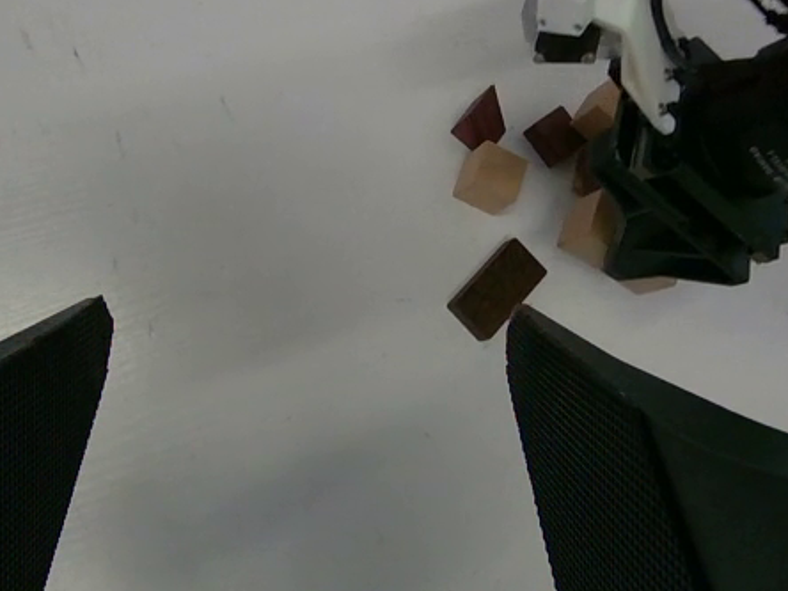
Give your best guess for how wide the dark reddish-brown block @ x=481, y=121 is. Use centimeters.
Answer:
~3 centimeters.
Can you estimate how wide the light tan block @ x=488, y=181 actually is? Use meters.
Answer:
~0.04 meters.
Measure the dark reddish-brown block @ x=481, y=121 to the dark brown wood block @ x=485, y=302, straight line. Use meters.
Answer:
~0.11 meters.
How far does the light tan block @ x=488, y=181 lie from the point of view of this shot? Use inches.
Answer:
~16 inches.
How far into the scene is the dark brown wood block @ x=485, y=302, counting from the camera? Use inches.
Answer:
~16 inches.
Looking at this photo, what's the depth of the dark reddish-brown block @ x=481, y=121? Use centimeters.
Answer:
~43 centimeters.
